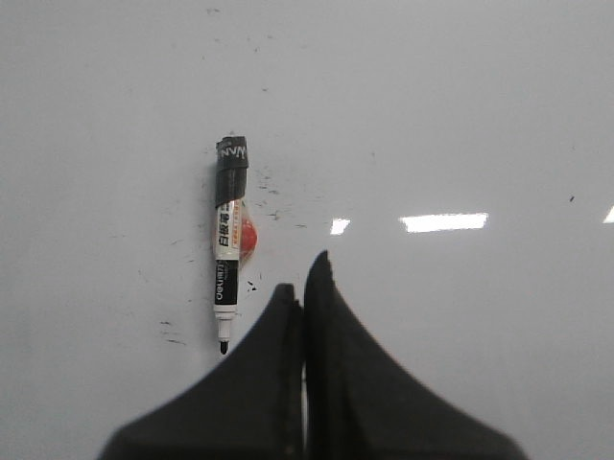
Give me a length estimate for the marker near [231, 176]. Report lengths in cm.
Approximately 13.0 centimeters
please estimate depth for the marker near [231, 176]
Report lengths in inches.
Approximately 11.9 inches
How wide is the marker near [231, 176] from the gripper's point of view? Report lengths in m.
Approximately 0.016 meters
